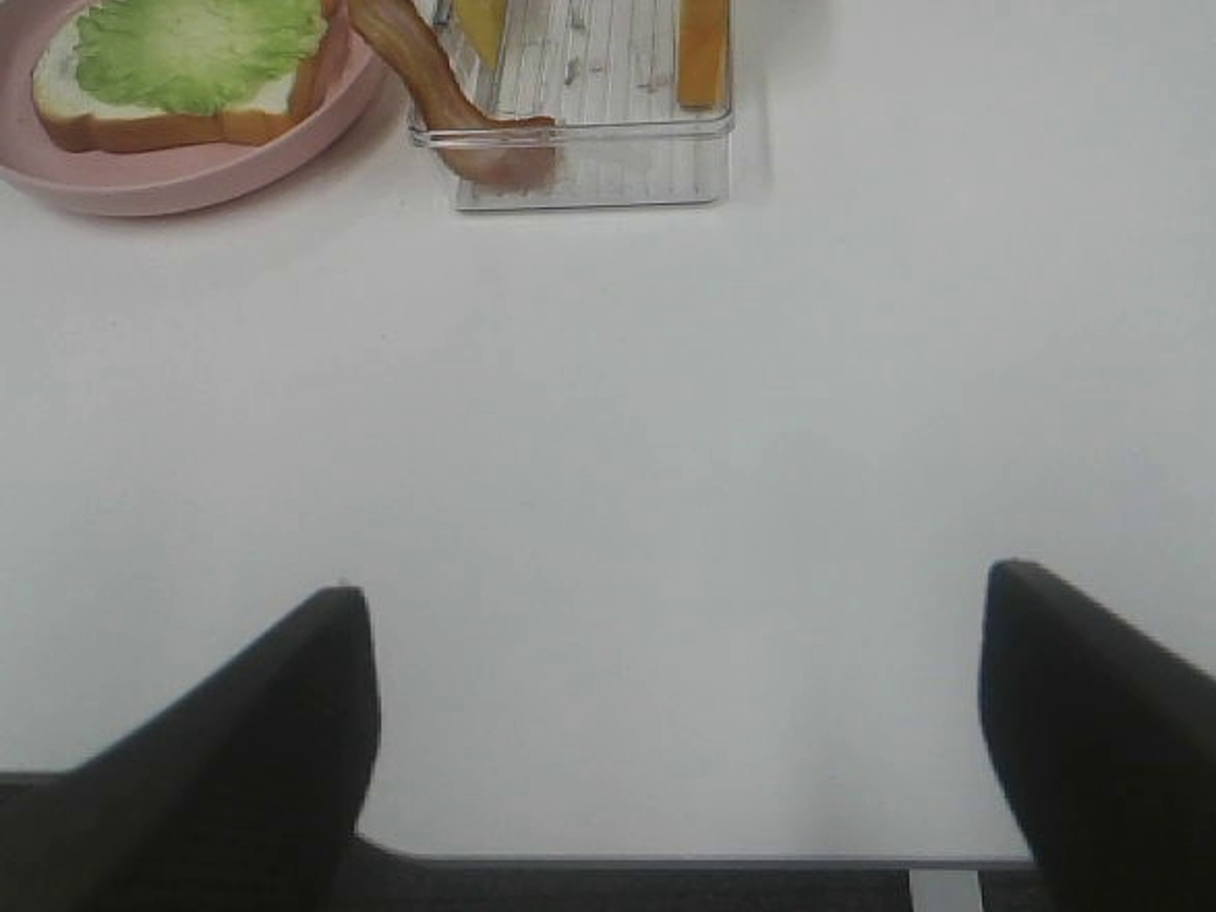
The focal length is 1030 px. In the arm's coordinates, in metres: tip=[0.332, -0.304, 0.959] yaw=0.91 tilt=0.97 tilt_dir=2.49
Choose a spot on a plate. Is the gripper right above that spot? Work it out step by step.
Plate: at (168, 181)
Where the gripper would land: (654, 910)
Offset right in the image ≈ -0.200 m
Offset up in the image ≈ 0.269 m
Image right, in the arm's axes = (cos(yaw), sin(yaw)) = (cos(0.91), sin(0.91)) = (0.614, 0.790)
Image up, in the arm's axes = (-sin(yaw), cos(yaw)) = (-0.790, 0.614)
Move = offset right * image right + offset up * image up = -0.200 * (0.614, 0.790) + 0.269 * (-0.790, 0.614) = (-0.335, 0.007) m
New position = tip + move = (0.332, -0.304) + (-0.335, 0.007) = (-0.003, -0.297) m
Length of the move = sqrt((-0.335)^2 + 0.007^2) = 0.335 m
Lined up (within 0.02 m)? 0.335 >= 0.02, so no
